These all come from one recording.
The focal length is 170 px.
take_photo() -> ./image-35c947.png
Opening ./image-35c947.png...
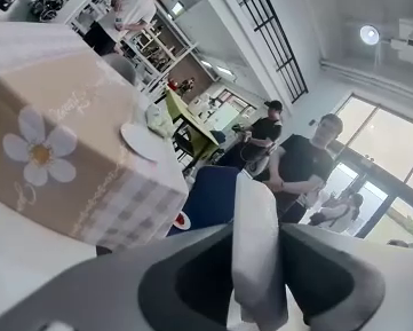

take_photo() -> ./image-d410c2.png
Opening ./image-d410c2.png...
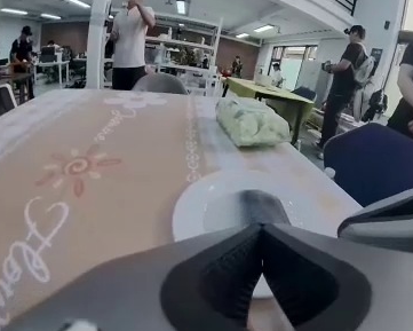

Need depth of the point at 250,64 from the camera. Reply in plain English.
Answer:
The point at 250,64 sits 4.6 m from the camera.
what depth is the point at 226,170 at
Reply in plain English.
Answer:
The distance from the camera to the point at 226,170 is 0.2 m.
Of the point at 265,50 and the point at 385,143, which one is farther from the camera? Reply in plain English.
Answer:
Comparing how far the point at 385,143 and the point at 265,50 are from the camera, the farther is the point at 265,50.
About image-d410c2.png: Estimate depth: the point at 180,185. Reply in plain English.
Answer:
The point at 180,185 lies at roughly 0.2 m from the camera.
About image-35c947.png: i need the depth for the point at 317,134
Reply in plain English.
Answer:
Looking through the camera, the point at 317,134 is about 1.2 m away.
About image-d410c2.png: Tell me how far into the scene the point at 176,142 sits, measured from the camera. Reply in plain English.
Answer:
The scene depth at the point at 176,142 is 0.3 m.
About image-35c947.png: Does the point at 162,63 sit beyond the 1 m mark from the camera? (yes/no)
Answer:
Yes.
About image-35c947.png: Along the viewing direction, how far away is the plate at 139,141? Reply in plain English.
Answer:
The distance between the lens and the plate at 139,141 is 0.5 m.
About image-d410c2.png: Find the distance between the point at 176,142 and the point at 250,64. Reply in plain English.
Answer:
Straight-line distance, the point at 176,142 to the point at 250,64: 5.4 m.
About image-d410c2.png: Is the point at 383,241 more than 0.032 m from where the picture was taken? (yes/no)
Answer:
Yes.
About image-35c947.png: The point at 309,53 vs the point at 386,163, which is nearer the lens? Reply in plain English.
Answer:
Comparing how far the point at 309,53 and the point at 386,163 are from the camera, the nearer is the point at 386,163.
